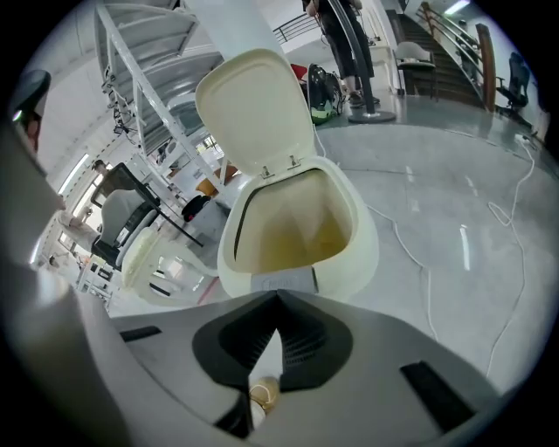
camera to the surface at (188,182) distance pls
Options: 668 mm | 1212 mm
1212 mm
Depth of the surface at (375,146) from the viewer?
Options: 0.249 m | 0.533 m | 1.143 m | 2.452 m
0.533 m
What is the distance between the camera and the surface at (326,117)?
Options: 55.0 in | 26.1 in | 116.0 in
26.1 in
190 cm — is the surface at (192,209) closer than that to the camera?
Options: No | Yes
Yes
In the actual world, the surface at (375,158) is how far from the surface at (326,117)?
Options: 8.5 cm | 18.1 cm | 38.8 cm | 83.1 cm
38.8 cm
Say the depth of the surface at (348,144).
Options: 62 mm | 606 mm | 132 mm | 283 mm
606 mm
